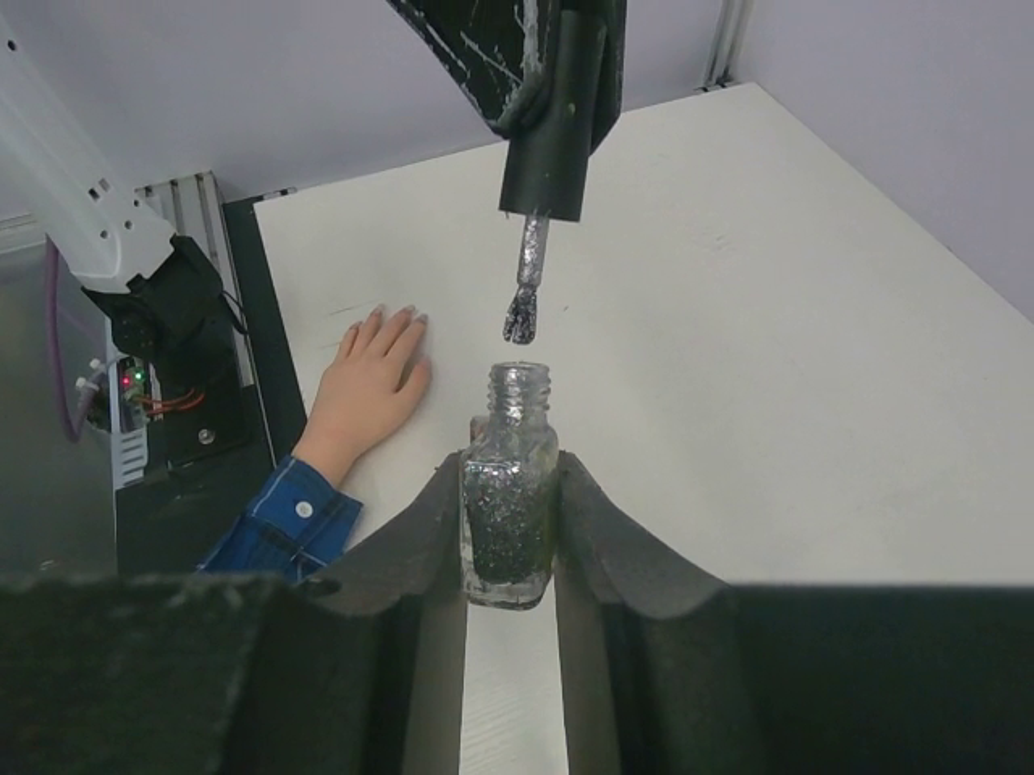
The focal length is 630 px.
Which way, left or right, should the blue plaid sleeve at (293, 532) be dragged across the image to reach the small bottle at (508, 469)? Right
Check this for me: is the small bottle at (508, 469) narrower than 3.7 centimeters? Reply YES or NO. YES
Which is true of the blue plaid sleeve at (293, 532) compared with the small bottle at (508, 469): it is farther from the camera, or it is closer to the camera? Farther
